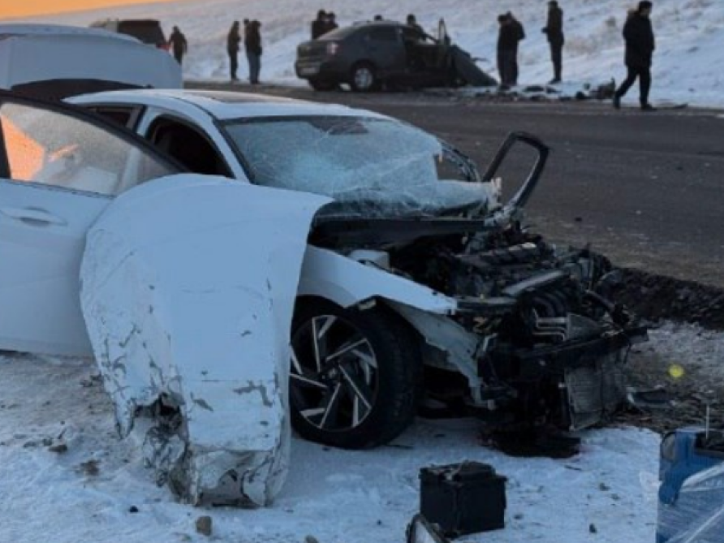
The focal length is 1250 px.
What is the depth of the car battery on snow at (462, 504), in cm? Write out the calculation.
Opposite edges: (419, 499), (506, 499)
Actual span ≈ 30.3 cm
Span in pixels = 506 - 419 = 87 px
Distance from the camera = focal length * actual span / span in pixels = 1250 * 30.3 / 87 = 435.3 cm
